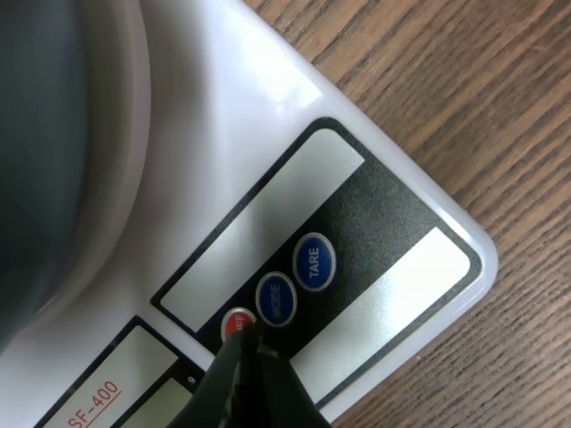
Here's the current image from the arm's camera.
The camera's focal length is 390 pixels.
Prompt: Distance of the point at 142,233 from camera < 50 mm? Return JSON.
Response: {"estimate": false}

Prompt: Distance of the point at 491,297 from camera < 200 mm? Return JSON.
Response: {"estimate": true}

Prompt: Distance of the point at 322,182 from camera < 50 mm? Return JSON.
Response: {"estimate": false}

